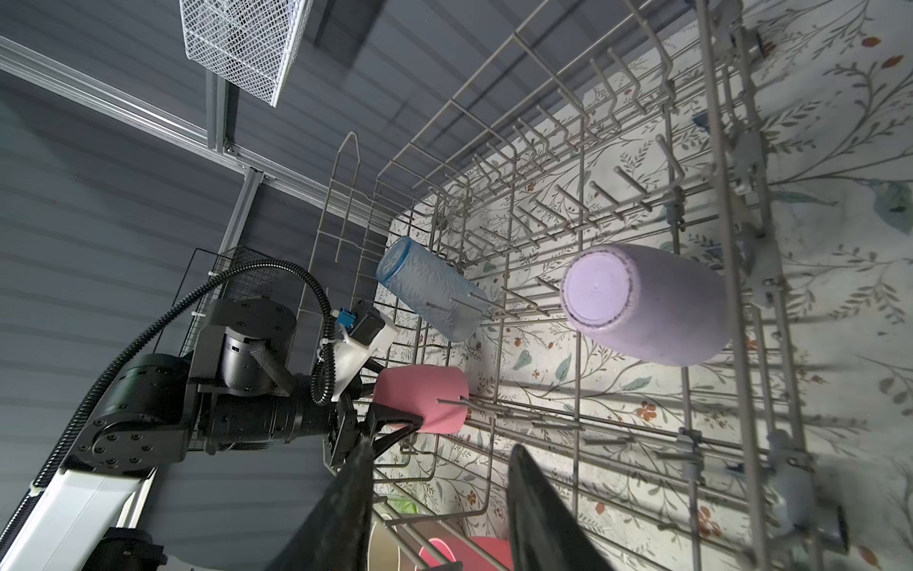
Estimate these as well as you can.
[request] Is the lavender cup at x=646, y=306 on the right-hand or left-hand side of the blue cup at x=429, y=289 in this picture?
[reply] Right.
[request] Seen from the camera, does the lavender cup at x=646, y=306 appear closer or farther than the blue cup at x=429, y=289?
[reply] Closer.
